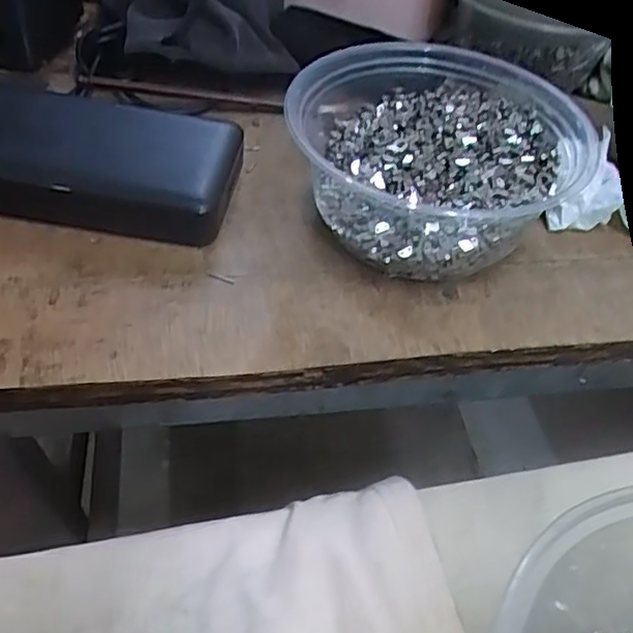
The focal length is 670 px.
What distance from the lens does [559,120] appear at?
314 mm

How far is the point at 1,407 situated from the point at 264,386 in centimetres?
10.0

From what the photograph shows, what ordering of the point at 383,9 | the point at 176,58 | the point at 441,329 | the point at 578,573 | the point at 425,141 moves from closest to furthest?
the point at 578,573
the point at 441,329
the point at 425,141
the point at 176,58
the point at 383,9

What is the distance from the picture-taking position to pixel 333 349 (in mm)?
275

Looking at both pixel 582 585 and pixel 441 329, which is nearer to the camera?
pixel 582 585

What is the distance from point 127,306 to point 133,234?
4.4 cm

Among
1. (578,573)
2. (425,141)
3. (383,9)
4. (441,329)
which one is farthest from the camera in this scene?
(383,9)

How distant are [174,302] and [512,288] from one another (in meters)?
0.151

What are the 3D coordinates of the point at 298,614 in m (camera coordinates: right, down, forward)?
(-0.006, 0.099, 0.224)

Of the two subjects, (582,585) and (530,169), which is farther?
(530,169)

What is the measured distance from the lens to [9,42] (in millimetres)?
358

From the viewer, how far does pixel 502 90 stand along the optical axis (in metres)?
0.330

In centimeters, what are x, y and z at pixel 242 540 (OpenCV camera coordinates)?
(-2.7, 8.2, 24.8)

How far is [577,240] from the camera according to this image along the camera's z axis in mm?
338

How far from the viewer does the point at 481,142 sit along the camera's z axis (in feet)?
1.037

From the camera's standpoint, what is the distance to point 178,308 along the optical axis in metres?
0.284

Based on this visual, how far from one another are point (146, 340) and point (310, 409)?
0.301 feet

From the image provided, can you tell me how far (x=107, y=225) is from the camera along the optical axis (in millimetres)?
309

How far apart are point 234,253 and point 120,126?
0.085 metres

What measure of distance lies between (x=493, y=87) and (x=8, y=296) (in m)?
0.245

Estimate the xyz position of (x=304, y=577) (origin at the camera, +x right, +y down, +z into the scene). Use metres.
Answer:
(-0.004, 0.091, 0.234)

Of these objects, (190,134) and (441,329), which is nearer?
(441,329)

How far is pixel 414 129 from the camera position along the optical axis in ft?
1.071
